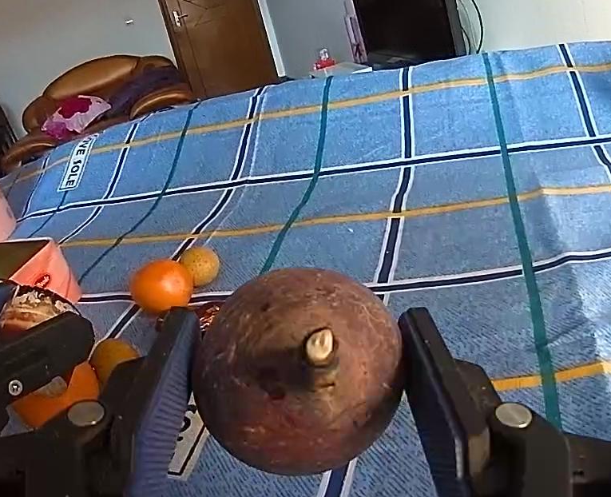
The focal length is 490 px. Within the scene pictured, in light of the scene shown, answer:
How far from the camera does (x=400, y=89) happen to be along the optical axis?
423 millimetres

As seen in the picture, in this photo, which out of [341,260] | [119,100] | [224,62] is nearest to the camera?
[341,260]

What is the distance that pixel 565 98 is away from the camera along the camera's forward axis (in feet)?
1.17

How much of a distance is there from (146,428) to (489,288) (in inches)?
7.67

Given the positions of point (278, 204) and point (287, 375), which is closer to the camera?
point (287, 375)

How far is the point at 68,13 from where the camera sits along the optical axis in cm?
358.9

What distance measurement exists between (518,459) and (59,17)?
460.5 cm

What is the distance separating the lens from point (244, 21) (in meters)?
4.22

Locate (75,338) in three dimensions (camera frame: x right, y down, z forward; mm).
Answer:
(-76, 32, 149)

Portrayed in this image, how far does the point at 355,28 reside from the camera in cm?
224.0

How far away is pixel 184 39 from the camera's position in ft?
13.47

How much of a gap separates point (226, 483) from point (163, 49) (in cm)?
447.2

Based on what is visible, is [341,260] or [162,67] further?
[162,67]

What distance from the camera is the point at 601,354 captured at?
0.561 ft

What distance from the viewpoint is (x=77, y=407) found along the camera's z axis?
0.260 ft

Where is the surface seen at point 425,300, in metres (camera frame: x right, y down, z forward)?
(0.060, 0.027, 0.241)

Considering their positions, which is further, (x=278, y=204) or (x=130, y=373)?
(x=278, y=204)

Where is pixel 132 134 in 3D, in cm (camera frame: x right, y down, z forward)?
(-20.0, -12.8, 52.9)

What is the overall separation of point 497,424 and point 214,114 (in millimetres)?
469

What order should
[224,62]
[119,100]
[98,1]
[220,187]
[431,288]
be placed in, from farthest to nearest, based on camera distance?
[224,62] → [98,1] → [119,100] → [220,187] → [431,288]

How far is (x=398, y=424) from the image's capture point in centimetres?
18.0

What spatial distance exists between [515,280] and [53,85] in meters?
4.13

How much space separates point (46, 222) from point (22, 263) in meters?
0.16
